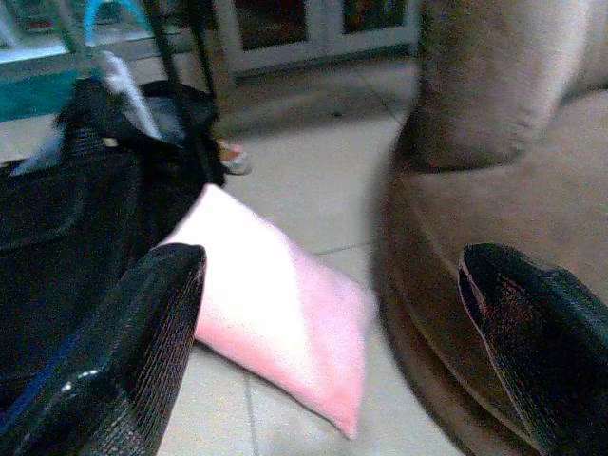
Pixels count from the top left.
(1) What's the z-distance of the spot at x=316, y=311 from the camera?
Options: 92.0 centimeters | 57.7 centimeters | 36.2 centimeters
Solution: 57.7 centimeters
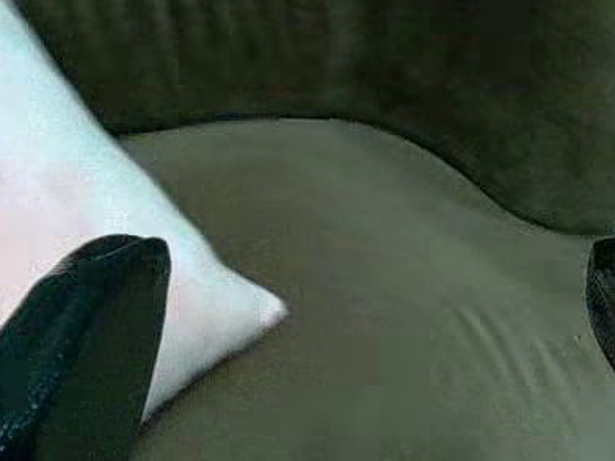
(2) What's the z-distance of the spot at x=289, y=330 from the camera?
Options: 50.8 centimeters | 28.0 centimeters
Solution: 50.8 centimeters
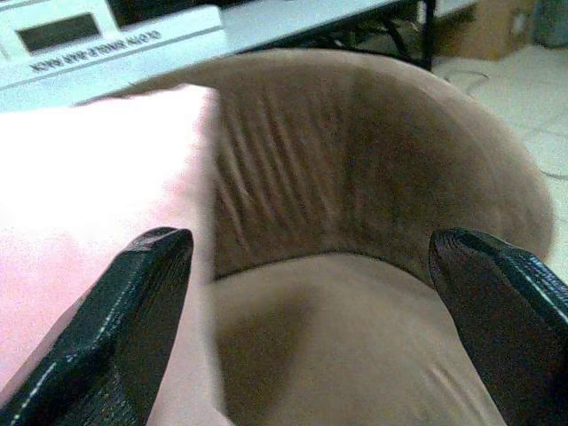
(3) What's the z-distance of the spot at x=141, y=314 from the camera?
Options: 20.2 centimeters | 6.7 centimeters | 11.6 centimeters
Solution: 6.7 centimeters
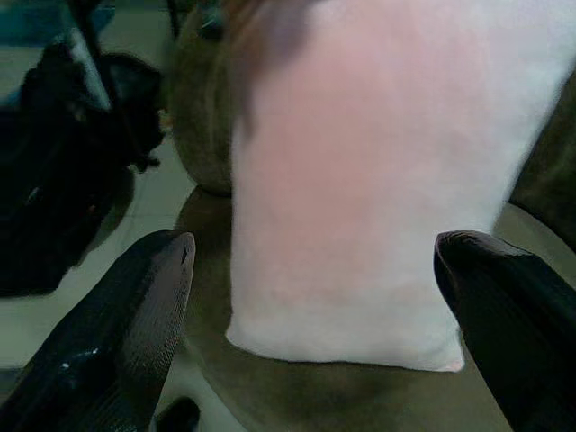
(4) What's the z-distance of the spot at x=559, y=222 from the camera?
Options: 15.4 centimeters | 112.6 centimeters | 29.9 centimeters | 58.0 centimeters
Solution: 58.0 centimeters
